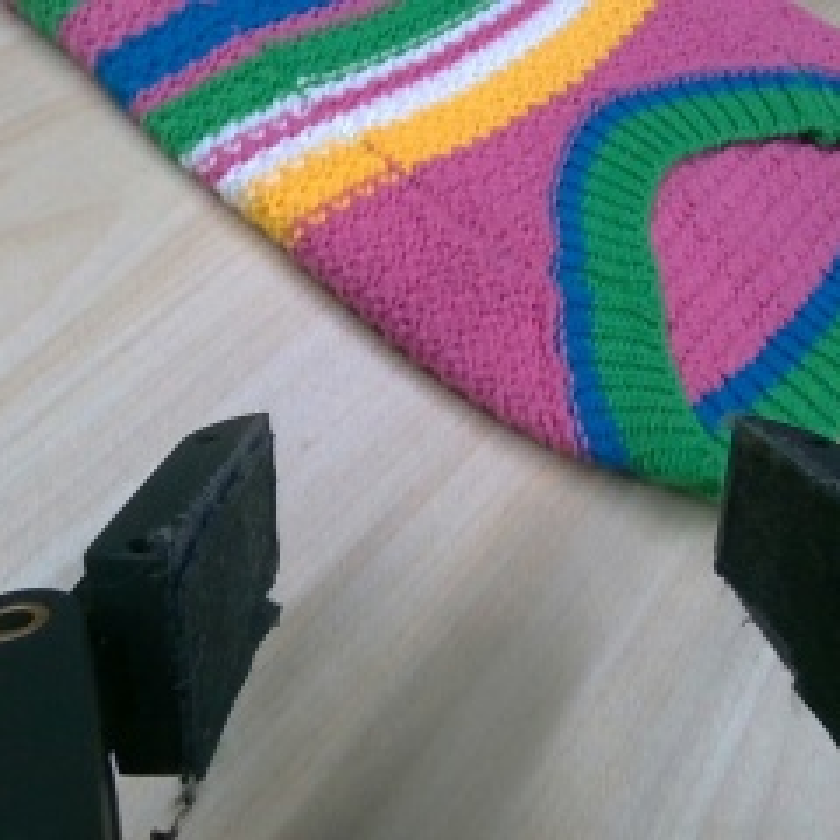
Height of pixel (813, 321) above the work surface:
0.0 cm
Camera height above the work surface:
12.6 cm
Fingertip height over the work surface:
2.4 cm
